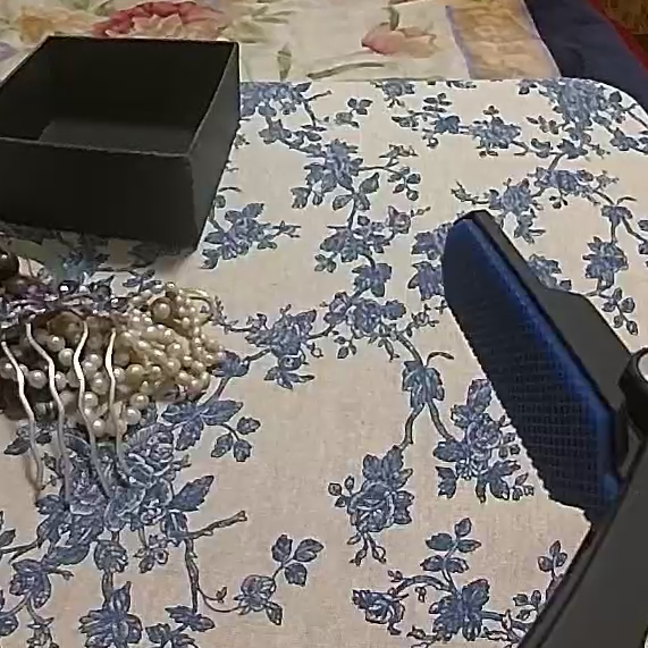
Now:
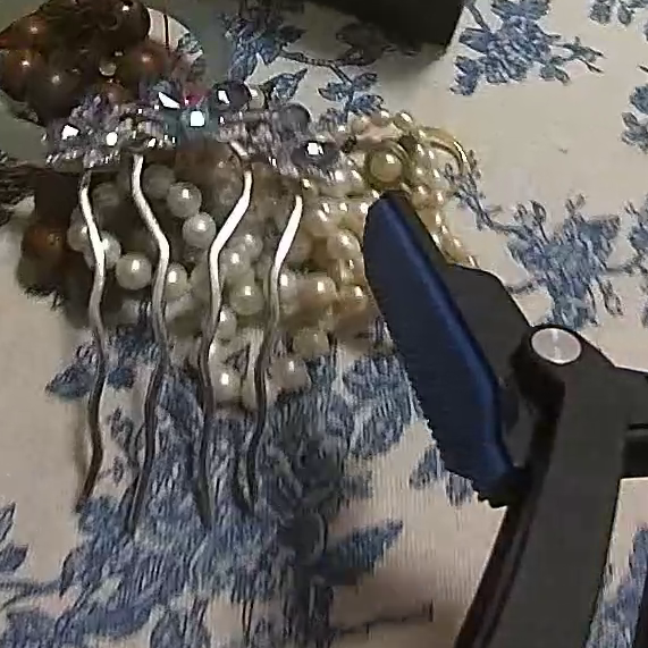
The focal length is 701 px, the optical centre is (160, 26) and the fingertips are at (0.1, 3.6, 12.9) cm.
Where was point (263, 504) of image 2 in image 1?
[134, 480]
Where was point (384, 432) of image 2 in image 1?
[190, 436]
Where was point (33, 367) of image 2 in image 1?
out of view
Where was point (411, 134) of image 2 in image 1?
[172, 292]
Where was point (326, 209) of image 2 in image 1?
[129, 332]
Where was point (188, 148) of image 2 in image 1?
[51, 315]
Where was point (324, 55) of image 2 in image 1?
[123, 265]
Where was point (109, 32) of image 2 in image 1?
out of view
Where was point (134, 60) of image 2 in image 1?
[14, 283]
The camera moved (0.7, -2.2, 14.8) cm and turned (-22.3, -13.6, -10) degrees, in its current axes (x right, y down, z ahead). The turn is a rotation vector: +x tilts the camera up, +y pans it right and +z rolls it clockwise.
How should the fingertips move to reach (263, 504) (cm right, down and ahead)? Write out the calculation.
In image 1: (134, 480)
Lens distortion: significant, but it mostly cancels in the depth
With the camera's turn undone = (134, 480) rotated by (22.3, 13.6, 10) degrees = (249, 164)
Shift in y = 164 − 504 = -340 px
Pixels from centre = 164 − 26 = 138 px
Depth = (focal length × move down − pixels from centre × move ahead) ÷ shift = (701 × (-2.2) − 138 × 14.8) ÷ (-340) = (-1542.2 − 2042.4) ÷ (-340) = -3584.6 ÷ (-340) = 10.5 cm
Right of the camera ≈ 1.9 cm
Down from the camera ≈ 8.7 cm
From the fingertips = (right, down, depth) − fingertips = (1.9, 8.7, 10.5) − (0.1, 3.6, 12.9) = (1.8, 5.1, -2.4) cm
Between the fingers? no
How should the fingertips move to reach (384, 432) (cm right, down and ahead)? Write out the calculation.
In image 1: (190, 436)
Lens distortion: significant, but it mostly cancels in the depth
With the camera's turn undone = (190, 436) rotated by (22.3, 13.6, 10) degrees = (304, 144)
Shift in y = 144 − 432 = -288 px
Pixels from centre = 144 − 26 = 118 px
Depth = (focal length × move down − pixels from centre × move ahead) ÷ shift = (701 × (-2.2) − 118 × 14.8) ÷ (-288) = (-1542.2 − 1746.4) ÷ (-288) = -3288.6 ÷ (-288) = 11.4 cm
Right of the camera ≈ 4.3 cm
Down from the camera ≈ 7.9 cm
From the fingertips = (right, down, depth) − fingertips = (4.3, 7.9, 11.4) − (0.1, 3.6, 12.9) = (4.2, 4.3, -1.5) cm
Between the fingers? no
